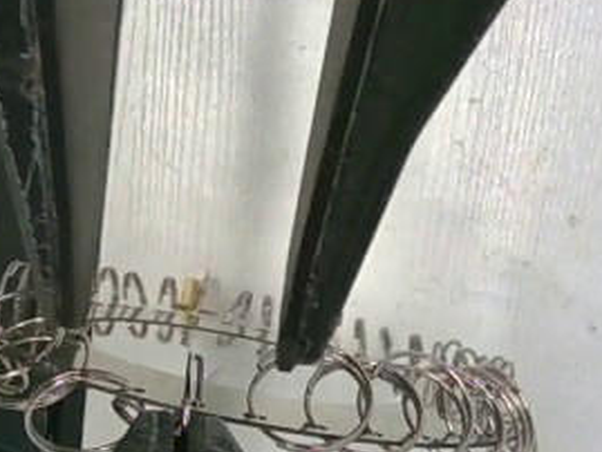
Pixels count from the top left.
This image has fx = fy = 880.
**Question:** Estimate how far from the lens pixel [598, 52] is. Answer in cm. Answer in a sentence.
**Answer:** From the lens, pixel [598, 52] is about 36.7 cm away.

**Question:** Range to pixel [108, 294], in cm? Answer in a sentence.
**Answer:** The camera's distance to pixel [108, 294] comes out to 38.2 cm.

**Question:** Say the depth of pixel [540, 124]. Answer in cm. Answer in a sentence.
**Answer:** The scene depth at pixel [540, 124] is 36.8 cm.

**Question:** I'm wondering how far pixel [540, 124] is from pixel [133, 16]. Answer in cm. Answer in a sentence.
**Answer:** The direct distance between pixel [133, 16] and pixel [540, 124] works out to 17.3 cm.

